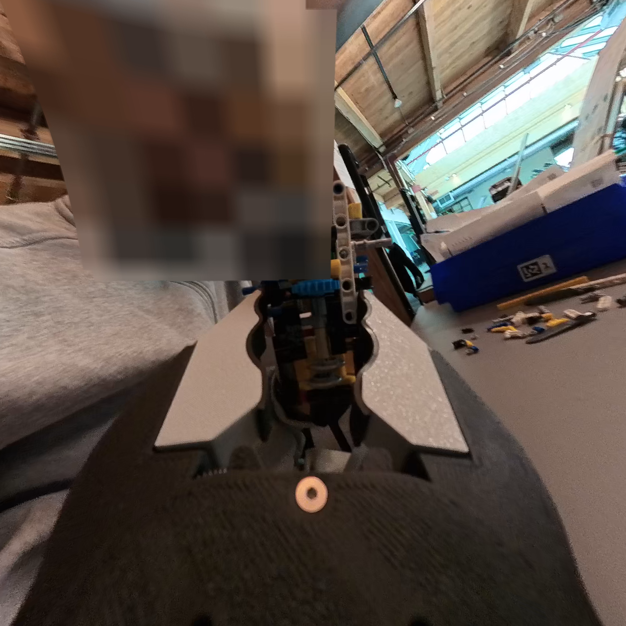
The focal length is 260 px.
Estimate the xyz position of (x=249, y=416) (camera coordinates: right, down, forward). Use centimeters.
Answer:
(-1.7, 2.7, 6.9)

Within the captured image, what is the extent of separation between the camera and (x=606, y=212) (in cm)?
35.5

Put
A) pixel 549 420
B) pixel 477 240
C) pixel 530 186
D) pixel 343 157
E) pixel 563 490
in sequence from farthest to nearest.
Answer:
1. pixel 343 157
2. pixel 530 186
3. pixel 477 240
4. pixel 549 420
5. pixel 563 490

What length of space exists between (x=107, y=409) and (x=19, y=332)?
0.250 ft

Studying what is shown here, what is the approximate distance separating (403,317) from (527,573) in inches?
32.99

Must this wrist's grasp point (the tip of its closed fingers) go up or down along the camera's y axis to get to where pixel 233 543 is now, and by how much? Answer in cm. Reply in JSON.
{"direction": "down", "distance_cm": 5.3}

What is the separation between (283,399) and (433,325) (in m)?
0.437

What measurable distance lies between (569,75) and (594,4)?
0.788 metres

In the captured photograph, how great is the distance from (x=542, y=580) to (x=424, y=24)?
188.30 inches

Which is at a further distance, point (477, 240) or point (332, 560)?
point (477, 240)

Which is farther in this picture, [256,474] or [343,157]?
[343,157]

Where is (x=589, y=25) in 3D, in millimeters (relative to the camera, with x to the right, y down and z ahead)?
(4242, -4397, 4023)

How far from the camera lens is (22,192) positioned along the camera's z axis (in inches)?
107.95

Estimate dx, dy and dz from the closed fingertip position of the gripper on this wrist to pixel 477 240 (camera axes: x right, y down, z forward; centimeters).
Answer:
(27.9, -10.9, 29.3)

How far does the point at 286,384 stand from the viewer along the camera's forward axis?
0.138m

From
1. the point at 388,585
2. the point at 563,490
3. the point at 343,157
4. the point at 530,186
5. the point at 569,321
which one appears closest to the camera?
the point at 388,585

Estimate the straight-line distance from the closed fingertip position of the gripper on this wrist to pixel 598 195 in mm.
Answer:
456

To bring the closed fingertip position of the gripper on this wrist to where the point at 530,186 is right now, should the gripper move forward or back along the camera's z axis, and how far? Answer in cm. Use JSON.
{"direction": "forward", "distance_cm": 38.6}

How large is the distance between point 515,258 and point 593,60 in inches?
265.10

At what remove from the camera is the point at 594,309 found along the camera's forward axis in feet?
0.920

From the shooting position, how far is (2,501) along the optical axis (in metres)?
0.164

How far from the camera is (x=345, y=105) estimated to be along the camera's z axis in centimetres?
373.8

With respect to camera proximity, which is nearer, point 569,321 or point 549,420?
point 549,420

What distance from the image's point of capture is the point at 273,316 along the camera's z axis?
13.3cm

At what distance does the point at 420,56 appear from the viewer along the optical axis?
3.892m

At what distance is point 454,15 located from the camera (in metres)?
3.447

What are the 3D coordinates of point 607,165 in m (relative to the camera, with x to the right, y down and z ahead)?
(0.380, -0.190, 0.339)
